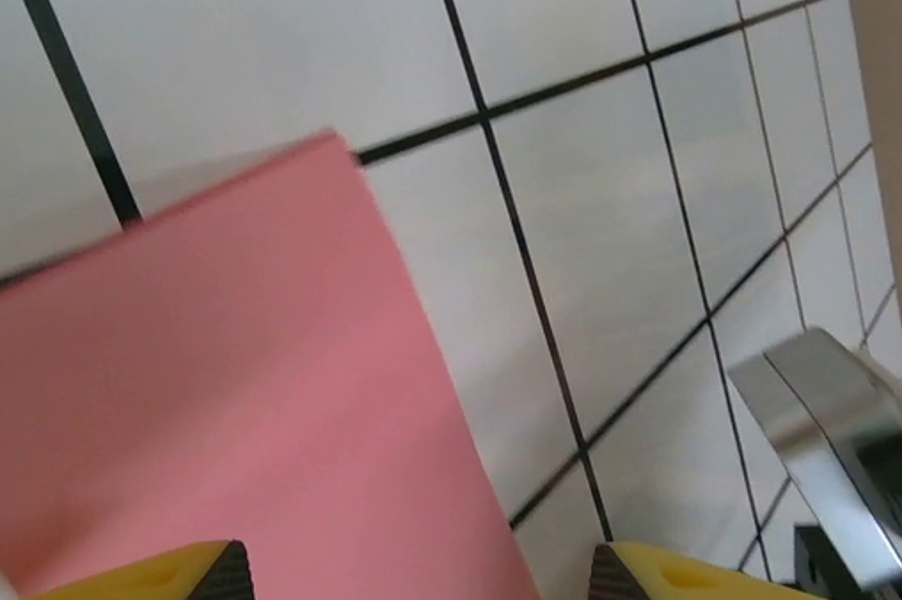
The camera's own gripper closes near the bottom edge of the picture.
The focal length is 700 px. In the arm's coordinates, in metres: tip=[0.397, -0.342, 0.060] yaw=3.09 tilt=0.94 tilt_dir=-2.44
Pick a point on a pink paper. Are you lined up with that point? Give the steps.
Pink paper: pixel (222, 375)
Where the gripper would land if it went straight down: (232, 528)
Error right in the image ≈ -0.003 m
Error up in the image ≈ 0.027 m
Image right, in the arm's axes = (cos(yaw), sin(yaw)) = (cos(3.09), sin(3.09)) = (-0.999, 0.052)
Image up, in the arm's axes = (-sin(yaw), cos(yaw)) = (-0.052, -0.999)
Move = error right × image right + error up × image up = -0.003 × (-0.999, 0.052) + 0.027 × (-0.052, -0.999) = (0.002, -0.027) m
Target = tip + move = (0.397, -0.342) + (0.002, -0.027) = (0.399, -0.369) m
Length of the move = √(0.002² + (-0.027)²) = 0.027 m
Lined up (within 0.02 m)? 0.027 ≥ 0.02, so no
